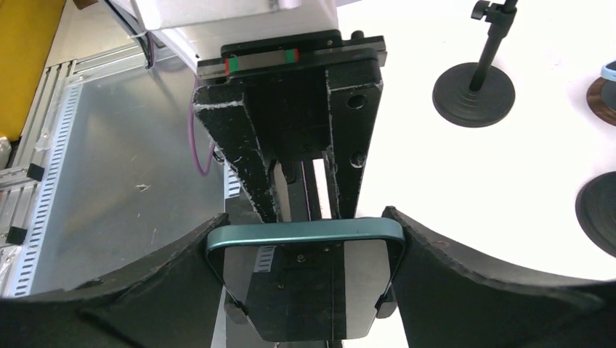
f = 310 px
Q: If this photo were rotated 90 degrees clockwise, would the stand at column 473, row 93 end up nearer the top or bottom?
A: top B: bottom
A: B
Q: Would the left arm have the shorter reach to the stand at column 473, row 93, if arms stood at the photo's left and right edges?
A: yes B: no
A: B
